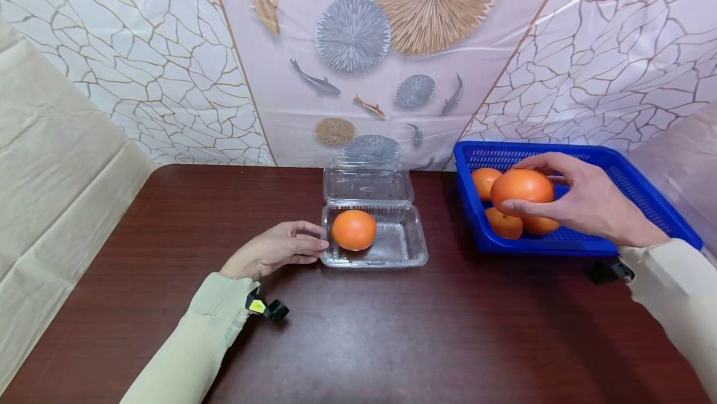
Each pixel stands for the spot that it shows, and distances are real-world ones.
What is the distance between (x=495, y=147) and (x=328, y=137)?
1.119ft

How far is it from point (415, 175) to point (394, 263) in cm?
29.8

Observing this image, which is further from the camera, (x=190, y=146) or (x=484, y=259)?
(x=190, y=146)

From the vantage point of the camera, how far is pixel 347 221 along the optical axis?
459 mm

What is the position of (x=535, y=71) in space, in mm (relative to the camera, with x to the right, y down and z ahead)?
(278, -219, 412)

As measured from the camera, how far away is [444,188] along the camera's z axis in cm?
61.2

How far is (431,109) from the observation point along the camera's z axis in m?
0.467

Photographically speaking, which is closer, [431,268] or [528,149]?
[431,268]

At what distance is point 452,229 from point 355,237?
0.690 feet

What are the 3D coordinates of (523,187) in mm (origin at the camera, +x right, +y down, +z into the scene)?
(233, -21, 368)

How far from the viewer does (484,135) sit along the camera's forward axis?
551 millimetres

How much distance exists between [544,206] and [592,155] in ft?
1.193

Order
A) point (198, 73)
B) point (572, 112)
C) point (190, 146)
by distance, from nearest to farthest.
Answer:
point (198, 73) → point (572, 112) → point (190, 146)

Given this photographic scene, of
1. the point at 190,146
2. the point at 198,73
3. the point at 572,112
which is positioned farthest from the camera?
the point at 190,146

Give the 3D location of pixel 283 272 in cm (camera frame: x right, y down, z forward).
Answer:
(-12.3, 13.9, 48.1)

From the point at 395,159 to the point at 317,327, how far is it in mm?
392

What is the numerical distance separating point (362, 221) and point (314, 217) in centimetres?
14.1

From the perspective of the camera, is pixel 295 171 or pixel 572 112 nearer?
pixel 572 112

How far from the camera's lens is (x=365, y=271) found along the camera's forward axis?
1.559ft

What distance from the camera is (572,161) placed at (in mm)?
331

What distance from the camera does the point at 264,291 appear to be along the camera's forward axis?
0.458 m

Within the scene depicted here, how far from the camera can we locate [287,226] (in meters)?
0.432

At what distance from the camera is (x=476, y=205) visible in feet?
1.493
